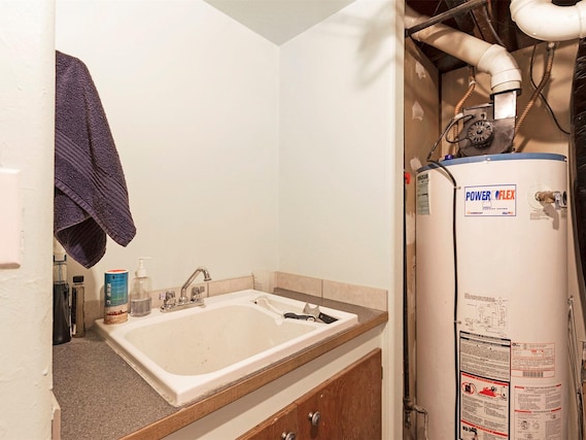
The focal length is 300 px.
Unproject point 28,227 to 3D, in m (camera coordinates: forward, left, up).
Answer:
(0.34, 0.31, -0.01)

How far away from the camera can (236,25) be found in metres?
1.39

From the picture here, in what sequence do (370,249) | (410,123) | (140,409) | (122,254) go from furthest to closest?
1. (410,123)
2. (370,249)
3. (122,254)
4. (140,409)

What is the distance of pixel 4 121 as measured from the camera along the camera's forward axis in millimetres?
315

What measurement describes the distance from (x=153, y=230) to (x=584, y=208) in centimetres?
157

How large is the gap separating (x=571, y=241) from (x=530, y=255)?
1.79 feet

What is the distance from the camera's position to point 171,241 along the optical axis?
1.15m

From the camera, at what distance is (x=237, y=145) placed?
1392 millimetres

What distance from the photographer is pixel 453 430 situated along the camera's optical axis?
44.4 inches

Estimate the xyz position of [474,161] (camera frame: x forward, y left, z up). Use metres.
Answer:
(1.09, -0.64, 0.21)

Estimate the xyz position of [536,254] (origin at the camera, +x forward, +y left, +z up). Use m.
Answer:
(1.03, -0.80, -0.11)

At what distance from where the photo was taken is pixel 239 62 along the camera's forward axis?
1403mm

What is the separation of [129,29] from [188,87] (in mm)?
263

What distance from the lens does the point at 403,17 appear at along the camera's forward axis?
123 cm

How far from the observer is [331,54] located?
4.47 ft

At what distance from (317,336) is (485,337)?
616mm

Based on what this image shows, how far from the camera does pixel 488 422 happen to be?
1045 mm

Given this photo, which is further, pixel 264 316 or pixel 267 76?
pixel 267 76

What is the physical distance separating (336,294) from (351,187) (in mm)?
463

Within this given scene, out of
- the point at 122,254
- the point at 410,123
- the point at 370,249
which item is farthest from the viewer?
the point at 410,123

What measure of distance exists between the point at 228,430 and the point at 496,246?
3.26ft

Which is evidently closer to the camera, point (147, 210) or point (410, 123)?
point (147, 210)

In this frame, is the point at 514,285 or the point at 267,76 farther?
the point at 267,76
